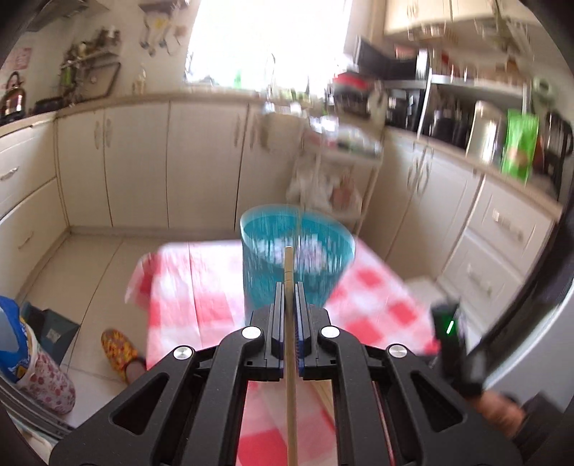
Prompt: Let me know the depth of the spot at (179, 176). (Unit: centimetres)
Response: About 97.7cm from the camera.

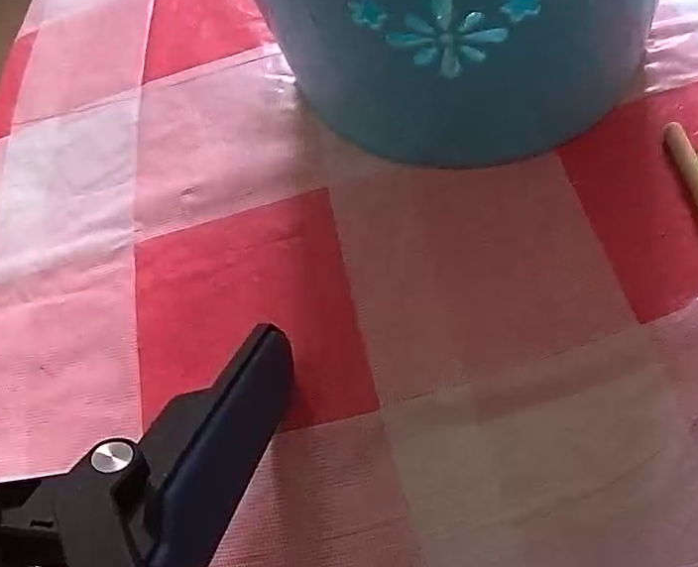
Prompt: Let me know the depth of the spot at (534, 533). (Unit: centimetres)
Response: About 10.6cm from the camera.

